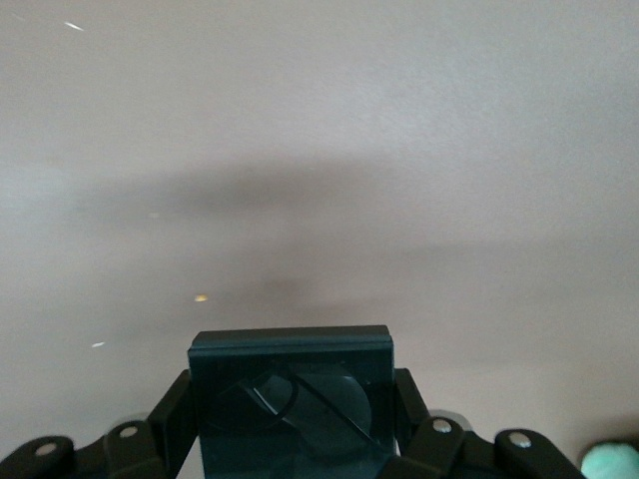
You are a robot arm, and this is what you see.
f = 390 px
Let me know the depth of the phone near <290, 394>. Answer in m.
0.132

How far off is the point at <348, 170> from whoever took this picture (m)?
0.238

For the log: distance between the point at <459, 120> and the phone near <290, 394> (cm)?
18.3

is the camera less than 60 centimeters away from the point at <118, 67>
yes

